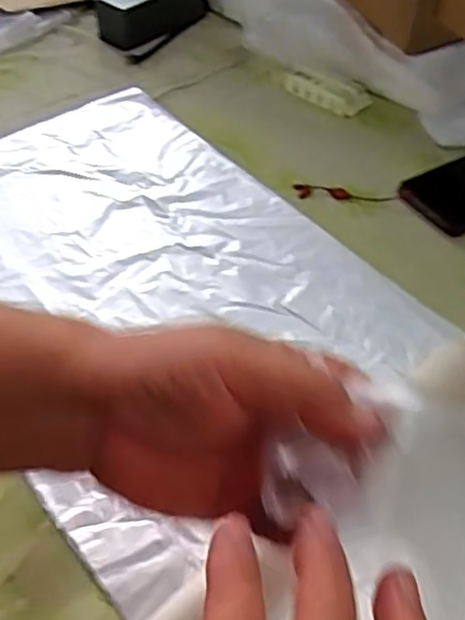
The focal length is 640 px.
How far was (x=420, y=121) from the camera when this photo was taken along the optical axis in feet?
2.22

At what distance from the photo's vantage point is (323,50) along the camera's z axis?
0.71 meters

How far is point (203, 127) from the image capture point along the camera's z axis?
2.220 feet

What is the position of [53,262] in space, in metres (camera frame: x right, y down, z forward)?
(-0.148, -0.040, 0.529)

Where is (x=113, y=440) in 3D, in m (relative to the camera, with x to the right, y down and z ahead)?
(-0.049, 0.054, 0.270)

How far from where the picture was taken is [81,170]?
61.0cm

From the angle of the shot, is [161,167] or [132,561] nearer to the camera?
[132,561]

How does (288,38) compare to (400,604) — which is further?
(288,38)

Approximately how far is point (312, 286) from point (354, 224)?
0.10 m

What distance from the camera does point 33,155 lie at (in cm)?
62.0

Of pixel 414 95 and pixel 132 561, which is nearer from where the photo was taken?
pixel 132 561

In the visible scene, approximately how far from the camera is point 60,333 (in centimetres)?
28.2

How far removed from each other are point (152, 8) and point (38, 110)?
210 mm

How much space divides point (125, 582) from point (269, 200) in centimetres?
34.8

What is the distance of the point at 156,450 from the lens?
26.6 cm

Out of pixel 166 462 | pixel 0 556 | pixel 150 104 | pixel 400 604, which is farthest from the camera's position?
pixel 150 104

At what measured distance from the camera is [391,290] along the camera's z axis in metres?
0.51

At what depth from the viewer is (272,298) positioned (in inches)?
19.95

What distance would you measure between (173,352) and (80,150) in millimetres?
425

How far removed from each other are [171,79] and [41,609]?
1.848ft

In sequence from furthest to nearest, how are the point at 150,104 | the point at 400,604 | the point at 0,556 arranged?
1. the point at 150,104
2. the point at 0,556
3. the point at 400,604

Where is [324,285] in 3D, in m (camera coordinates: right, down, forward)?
(0.075, -0.021, 0.524)

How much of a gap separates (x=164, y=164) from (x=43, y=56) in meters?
0.28
